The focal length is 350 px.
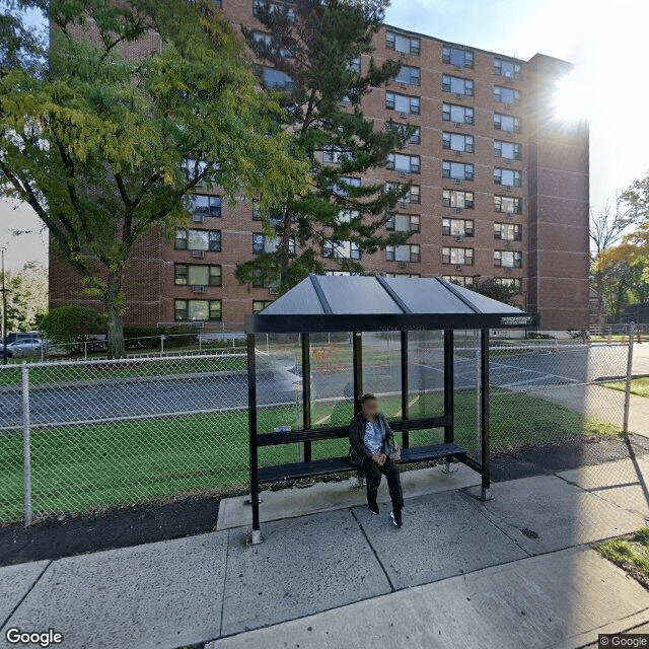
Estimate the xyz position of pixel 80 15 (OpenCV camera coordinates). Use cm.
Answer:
(-793, -1003, 1146)

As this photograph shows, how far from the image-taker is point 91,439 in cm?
646

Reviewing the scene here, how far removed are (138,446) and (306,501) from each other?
11.4 feet

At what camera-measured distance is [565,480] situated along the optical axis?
4660mm

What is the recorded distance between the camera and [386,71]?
1708 centimetres

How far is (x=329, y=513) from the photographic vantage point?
13.0 feet

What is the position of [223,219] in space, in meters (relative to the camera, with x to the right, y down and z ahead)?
(-8.14, -8.47, 28.47)

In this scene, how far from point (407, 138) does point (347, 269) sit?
7.30 metres

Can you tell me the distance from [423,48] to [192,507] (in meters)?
41.3

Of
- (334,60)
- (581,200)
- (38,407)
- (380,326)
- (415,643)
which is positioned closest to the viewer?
(415,643)

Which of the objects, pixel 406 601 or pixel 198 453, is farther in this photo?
pixel 198 453

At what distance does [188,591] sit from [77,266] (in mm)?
16395

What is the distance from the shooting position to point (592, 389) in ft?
31.9

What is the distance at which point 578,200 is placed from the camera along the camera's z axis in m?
37.1

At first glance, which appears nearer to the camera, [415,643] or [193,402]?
[415,643]

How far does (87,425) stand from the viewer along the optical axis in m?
7.27

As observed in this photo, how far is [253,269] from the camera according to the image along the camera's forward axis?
59.4 feet

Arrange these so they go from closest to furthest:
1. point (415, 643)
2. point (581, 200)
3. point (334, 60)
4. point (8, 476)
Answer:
point (415, 643) < point (8, 476) < point (334, 60) < point (581, 200)

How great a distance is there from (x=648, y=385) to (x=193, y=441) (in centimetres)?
1267

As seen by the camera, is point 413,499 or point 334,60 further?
point 334,60

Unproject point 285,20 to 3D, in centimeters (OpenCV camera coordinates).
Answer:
(-197, -1531, 1778)

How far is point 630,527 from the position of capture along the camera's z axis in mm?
3646

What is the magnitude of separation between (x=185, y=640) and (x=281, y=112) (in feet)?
49.2
